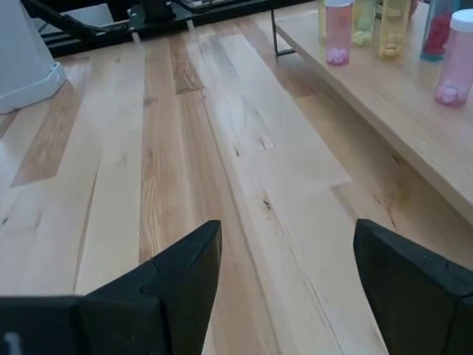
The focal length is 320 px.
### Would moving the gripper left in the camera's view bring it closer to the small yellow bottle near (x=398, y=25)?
No.

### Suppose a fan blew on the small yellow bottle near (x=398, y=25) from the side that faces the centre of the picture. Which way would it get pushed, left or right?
Right.

